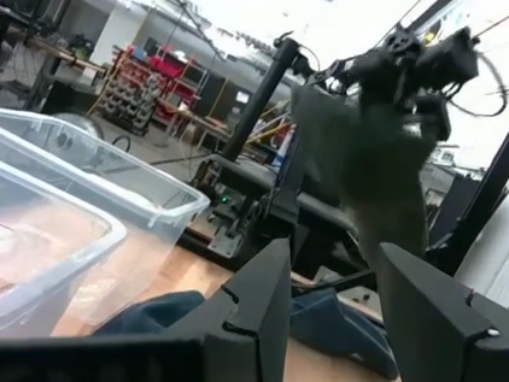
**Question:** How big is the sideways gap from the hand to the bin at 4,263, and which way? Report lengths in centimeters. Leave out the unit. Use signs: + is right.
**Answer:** -28.6

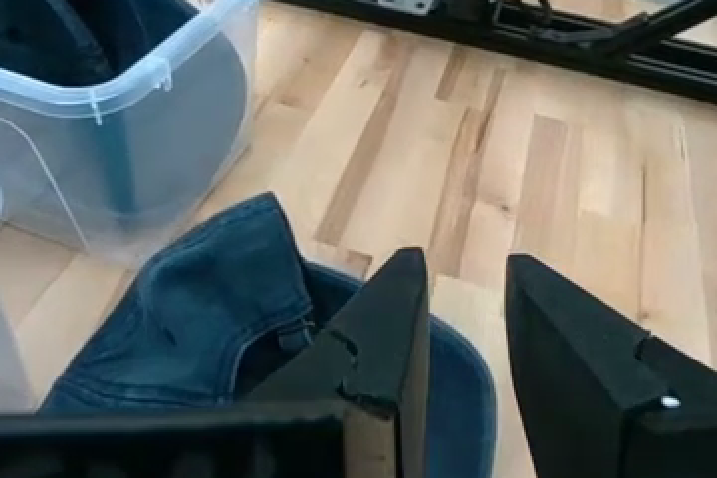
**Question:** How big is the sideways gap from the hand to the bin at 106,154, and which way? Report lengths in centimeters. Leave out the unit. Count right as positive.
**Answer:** -16.7

